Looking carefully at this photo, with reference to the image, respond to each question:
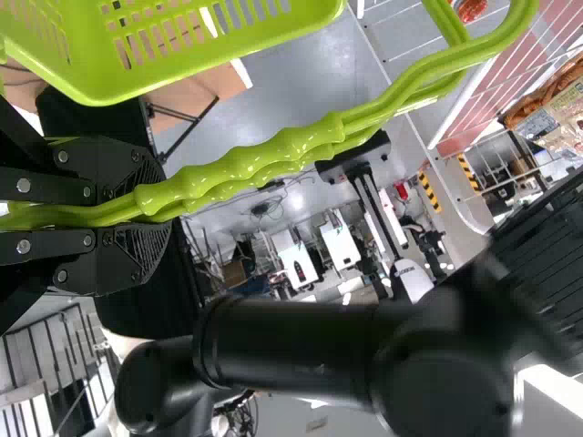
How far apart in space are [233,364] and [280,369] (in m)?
0.043

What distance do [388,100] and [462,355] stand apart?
15.0 cm

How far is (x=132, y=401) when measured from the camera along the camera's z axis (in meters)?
0.329

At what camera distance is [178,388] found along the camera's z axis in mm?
324

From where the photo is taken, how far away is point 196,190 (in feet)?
0.542

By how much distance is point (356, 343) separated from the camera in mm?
247

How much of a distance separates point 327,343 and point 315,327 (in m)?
0.017

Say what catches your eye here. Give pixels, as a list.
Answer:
- wavy green handle (264,159)

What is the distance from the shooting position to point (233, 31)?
30.8cm

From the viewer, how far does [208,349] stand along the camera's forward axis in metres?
0.301

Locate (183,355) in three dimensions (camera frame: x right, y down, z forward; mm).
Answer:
(-101, 132, 334)

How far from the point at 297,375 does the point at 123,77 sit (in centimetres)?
29.0

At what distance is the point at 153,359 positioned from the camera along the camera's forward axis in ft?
1.108

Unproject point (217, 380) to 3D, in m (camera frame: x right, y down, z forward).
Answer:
(-0.063, 0.142, 0.305)

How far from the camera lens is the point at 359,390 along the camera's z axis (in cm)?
23.9
